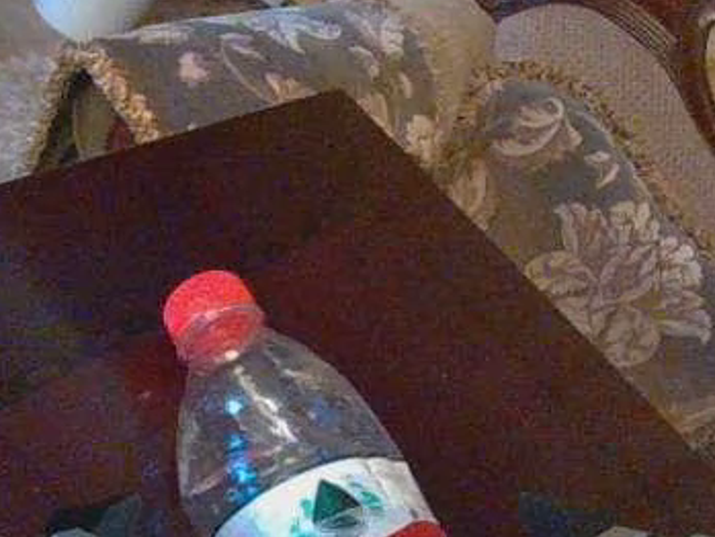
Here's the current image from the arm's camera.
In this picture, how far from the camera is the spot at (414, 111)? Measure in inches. approx. 47.4 inches
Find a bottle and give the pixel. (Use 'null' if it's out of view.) (285, 466)
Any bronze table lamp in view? no
